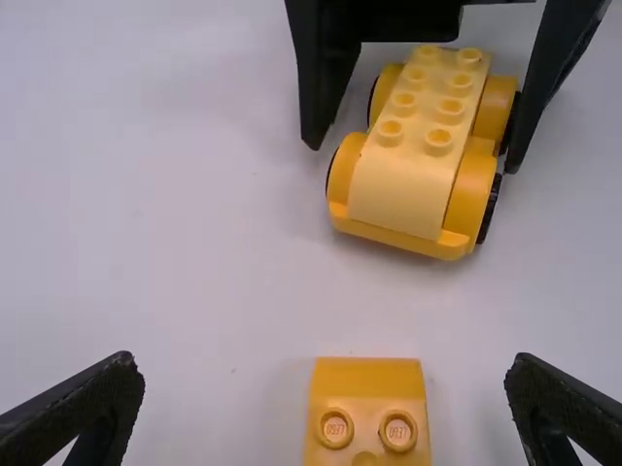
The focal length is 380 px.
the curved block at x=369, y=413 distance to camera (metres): 0.098
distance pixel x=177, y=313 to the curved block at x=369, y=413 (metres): 0.087
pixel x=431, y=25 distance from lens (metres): 0.186
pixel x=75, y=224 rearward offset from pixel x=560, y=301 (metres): 0.053
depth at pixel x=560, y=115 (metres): 0.181
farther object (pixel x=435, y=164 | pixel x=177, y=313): pixel x=177, y=313
